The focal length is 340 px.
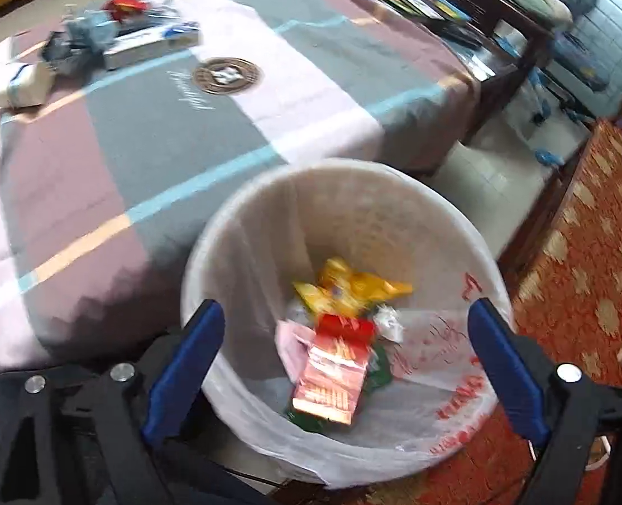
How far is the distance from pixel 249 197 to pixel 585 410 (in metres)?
0.27

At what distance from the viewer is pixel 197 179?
0.967ft

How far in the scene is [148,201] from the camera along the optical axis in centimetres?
27.5

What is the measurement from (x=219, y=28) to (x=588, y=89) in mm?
2258

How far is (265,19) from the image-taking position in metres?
0.44

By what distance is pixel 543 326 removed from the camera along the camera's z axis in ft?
1.31

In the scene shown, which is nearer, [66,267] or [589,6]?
[66,267]

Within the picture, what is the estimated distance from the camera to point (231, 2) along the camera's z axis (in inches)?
18.01

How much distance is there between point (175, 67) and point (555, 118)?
6.457 ft

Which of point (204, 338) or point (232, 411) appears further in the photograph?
point (232, 411)

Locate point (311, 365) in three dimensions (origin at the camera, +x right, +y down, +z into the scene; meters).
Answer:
(-0.001, 0.105, 0.306)

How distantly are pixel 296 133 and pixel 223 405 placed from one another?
266 mm

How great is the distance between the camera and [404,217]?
0.36 metres

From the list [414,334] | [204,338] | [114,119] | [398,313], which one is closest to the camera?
[204,338]

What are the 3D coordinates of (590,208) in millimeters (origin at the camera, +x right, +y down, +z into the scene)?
(587, -75, 545)

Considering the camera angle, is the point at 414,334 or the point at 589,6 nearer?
the point at 414,334

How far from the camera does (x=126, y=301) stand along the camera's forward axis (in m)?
0.25

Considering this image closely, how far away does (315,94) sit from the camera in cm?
37.7

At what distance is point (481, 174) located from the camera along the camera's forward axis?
1.06 m

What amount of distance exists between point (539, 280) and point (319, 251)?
1.095 feet

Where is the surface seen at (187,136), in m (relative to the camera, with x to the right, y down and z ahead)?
(-0.125, -0.111, 0.314)

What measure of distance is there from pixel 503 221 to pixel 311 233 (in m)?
0.88

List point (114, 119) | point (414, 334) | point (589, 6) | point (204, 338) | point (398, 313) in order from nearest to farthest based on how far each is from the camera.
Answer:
point (204, 338) → point (114, 119) → point (414, 334) → point (398, 313) → point (589, 6)
